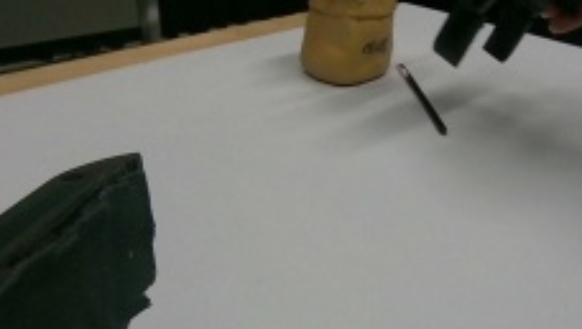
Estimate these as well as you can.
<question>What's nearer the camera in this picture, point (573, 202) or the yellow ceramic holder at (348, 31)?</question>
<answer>Point (573, 202), it seems.</answer>
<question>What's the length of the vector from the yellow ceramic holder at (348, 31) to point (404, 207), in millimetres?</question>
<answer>196 mm or so.</answer>
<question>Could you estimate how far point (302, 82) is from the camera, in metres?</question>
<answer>I'd estimate 0.489 m.</answer>
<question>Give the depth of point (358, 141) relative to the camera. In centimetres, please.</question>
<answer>It's 38.9 cm away.</answer>
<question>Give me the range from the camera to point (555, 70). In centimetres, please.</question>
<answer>Roughly 54.0 cm.</answer>
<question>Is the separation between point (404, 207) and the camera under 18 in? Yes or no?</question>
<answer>yes</answer>
